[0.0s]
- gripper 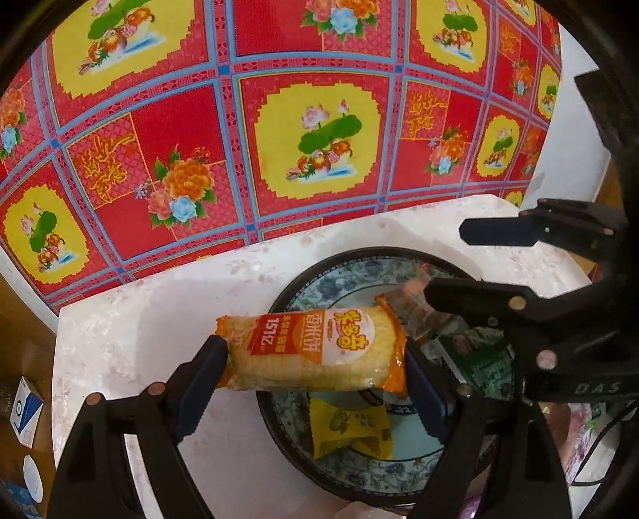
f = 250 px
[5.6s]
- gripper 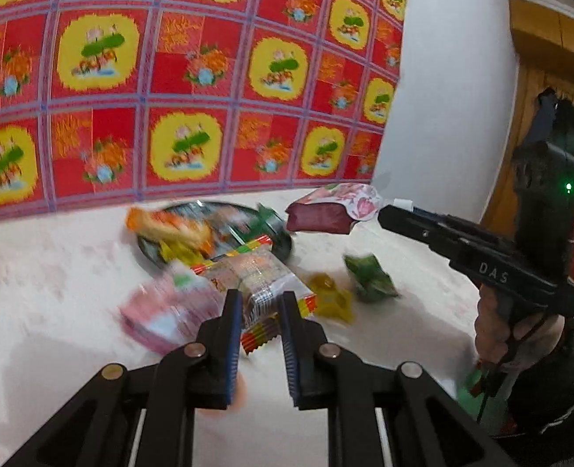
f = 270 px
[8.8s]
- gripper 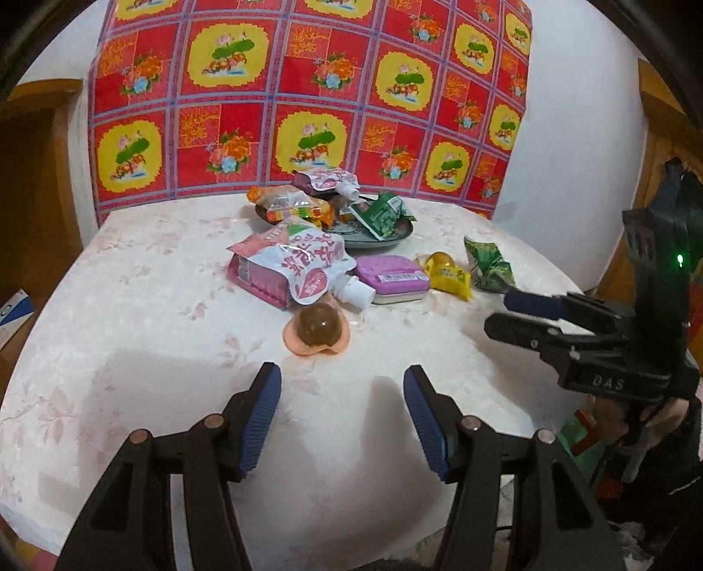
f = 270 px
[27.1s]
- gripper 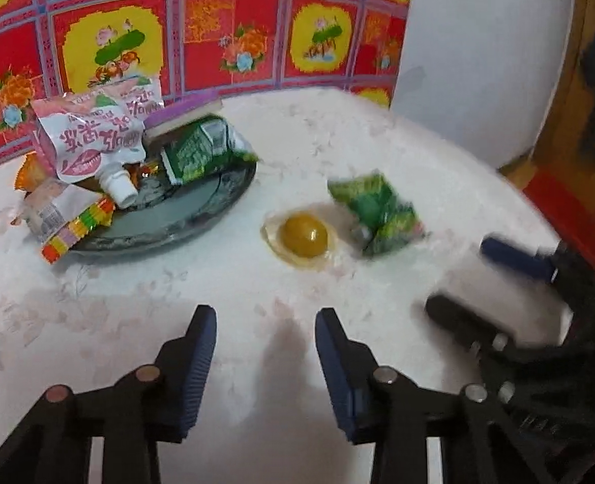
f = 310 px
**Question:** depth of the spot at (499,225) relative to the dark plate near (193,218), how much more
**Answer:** about 5 centimetres

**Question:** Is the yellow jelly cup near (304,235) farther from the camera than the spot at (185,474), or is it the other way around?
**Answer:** the yellow jelly cup near (304,235)

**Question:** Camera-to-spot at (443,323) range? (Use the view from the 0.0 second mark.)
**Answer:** about 14 centimetres

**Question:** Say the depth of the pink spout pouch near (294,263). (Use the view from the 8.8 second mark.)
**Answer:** about 16 centimetres

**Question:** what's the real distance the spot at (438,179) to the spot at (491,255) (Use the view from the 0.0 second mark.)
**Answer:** about 12 centimetres

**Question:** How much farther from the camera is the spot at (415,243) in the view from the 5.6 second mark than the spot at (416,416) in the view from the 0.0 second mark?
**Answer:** 30 centimetres

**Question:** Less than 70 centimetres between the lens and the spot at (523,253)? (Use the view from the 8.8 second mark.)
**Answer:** yes

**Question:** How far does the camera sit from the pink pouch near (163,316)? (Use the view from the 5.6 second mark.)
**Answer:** about 16 centimetres

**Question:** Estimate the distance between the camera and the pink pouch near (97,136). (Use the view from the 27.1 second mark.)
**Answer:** about 15 centimetres

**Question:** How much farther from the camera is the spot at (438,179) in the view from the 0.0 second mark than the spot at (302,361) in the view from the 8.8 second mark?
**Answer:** 12 centimetres

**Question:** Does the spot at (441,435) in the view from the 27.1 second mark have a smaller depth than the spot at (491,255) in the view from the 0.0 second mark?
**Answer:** yes

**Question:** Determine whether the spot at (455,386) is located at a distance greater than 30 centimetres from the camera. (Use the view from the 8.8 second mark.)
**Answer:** no

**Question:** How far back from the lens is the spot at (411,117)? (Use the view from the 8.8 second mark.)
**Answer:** about 39 centimetres

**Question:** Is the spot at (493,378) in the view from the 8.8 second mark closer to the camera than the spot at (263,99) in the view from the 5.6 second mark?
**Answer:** yes

